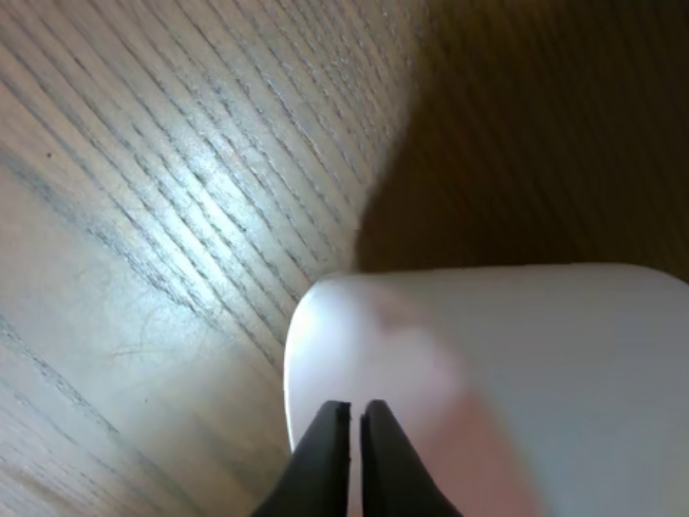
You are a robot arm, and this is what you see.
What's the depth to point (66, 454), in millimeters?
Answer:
184 millimeters.
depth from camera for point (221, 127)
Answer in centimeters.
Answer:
12.0 centimeters.
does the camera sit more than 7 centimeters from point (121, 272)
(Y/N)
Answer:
Y.
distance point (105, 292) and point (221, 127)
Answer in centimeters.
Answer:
6.8 centimeters.
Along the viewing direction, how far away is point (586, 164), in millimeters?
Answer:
119 millimeters.
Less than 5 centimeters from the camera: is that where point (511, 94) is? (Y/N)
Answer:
N.
